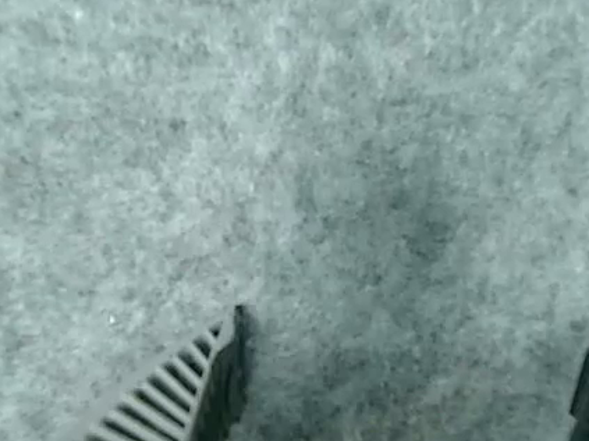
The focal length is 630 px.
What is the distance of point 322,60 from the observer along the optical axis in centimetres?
12.1

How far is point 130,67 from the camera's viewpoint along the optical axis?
11.3 cm

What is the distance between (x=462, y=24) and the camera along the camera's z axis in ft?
0.41

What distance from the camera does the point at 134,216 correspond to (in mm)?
117

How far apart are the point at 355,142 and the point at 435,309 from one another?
4.0 cm

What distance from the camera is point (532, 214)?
13.7cm

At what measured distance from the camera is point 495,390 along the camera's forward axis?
0.14 meters

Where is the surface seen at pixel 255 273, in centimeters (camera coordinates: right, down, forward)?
(-0.8, 1.1, 12.5)

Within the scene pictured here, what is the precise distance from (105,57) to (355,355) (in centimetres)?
7.7

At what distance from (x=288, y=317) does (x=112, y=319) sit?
3.5 cm

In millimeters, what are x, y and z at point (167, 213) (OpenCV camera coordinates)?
(-24, -1, 118)

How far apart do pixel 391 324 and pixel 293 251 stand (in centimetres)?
2.8

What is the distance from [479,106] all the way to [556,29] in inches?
0.86

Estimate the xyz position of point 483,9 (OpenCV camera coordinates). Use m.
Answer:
(0.037, -0.041, 0.126)

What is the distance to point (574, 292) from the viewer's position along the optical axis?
0.466 feet

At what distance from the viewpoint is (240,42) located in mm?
117

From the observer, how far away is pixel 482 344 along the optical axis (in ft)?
0.46

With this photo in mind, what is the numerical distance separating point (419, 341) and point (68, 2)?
9.5 cm
